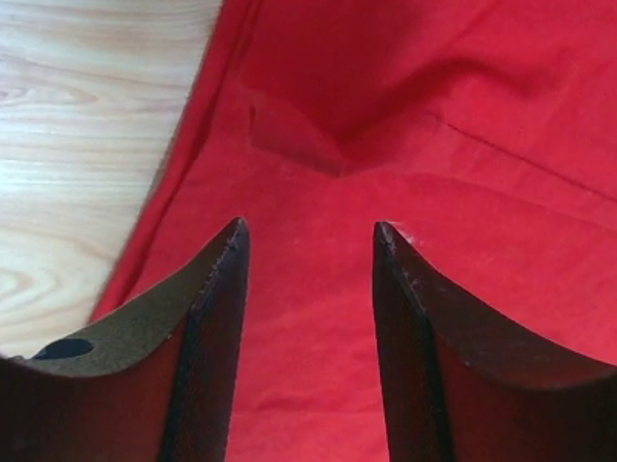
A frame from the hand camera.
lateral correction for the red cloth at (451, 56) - right
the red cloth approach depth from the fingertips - 0.08 m
